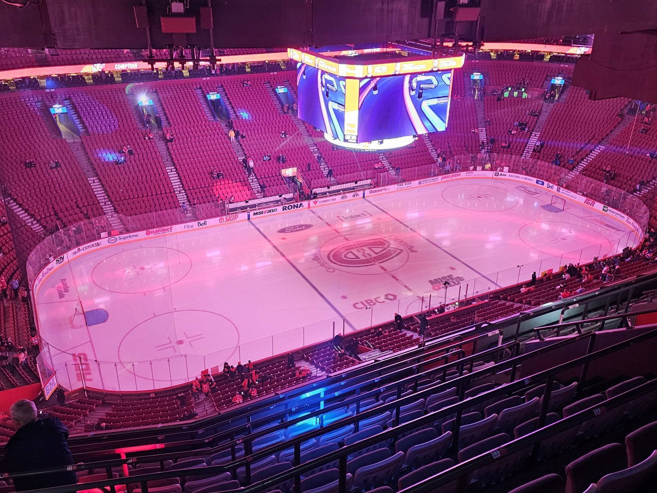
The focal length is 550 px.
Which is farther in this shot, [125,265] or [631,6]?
[125,265]

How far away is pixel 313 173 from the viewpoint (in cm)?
2790

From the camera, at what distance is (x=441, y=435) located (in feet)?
15.3

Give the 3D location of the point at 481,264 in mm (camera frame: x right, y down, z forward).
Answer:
(5714, 667, 20592)

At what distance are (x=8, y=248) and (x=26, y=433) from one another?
17110mm

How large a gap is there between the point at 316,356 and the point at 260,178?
538 inches

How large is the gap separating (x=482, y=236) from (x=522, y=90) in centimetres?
1504

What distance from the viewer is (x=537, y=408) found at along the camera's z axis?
16.7 feet

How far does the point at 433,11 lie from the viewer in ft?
23.2

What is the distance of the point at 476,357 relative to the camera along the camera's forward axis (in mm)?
6656

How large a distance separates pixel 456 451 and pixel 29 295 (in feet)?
53.3

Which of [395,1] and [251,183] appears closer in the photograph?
[395,1]

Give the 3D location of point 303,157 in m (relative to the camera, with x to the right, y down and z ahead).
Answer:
(-1.31, -4.61, 28.58)

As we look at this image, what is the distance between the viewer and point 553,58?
3380 cm

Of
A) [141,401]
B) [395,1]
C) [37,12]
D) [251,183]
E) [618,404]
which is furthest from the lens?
[251,183]

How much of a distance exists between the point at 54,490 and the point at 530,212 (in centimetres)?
2462

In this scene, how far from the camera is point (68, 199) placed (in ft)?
75.4

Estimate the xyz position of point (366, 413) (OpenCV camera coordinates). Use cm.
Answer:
(29, 129, 422)

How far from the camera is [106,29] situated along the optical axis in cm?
603

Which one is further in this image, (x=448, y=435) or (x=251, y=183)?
(x=251, y=183)

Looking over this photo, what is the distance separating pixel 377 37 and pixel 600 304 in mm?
7798

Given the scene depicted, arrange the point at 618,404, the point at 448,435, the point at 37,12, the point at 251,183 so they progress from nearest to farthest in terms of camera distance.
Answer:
the point at 618,404 → the point at 448,435 → the point at 37,12 → the point at 251,183

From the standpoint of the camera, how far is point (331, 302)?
18309mm
